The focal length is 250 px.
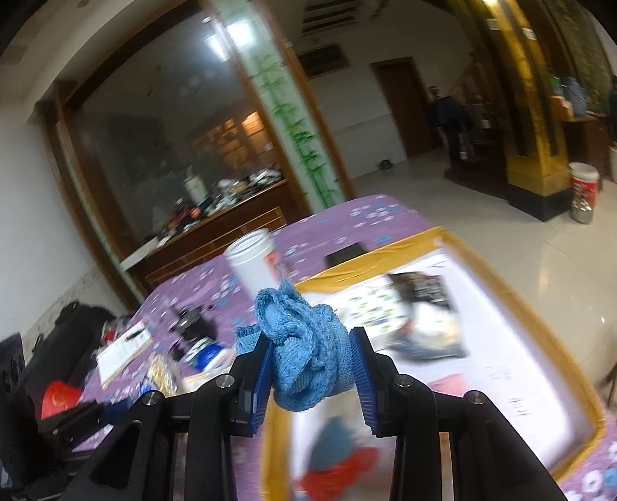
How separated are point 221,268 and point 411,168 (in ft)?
12.749

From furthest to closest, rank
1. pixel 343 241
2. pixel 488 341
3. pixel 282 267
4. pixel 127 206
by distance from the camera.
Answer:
pixel 127 206, pixel 343 241, pixel 282 267, pixel 488 341

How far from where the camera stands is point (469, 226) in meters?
1.701

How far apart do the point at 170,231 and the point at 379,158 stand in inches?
156.40

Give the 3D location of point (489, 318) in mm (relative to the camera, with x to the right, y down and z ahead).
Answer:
(179, 64, 196)

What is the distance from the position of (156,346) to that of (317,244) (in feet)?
1.429

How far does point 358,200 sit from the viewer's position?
28.38 inches

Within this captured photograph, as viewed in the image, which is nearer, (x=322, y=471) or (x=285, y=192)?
(x=322, y=471)

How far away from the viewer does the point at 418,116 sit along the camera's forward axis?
13.301ft

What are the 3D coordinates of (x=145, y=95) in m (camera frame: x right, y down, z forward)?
(-1.001, -0.980, 1.102)

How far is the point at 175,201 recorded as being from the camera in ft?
4.653

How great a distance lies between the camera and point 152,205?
1415 mm

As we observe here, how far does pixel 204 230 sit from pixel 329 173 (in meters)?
0.757

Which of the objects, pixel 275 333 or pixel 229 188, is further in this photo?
pixel 229 188

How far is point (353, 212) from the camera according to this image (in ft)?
2.176

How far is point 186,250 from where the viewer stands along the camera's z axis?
51.69 inches

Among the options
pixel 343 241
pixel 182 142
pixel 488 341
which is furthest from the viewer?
pixel 182 142

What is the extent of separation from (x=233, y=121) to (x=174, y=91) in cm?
44.8

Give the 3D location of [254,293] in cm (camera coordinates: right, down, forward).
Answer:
(-9.8, 7.8, 44.9)

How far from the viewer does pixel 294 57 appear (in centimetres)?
105.7

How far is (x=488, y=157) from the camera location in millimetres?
2145

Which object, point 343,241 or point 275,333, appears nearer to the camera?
point 275,333

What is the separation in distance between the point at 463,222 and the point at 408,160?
9.738 ft
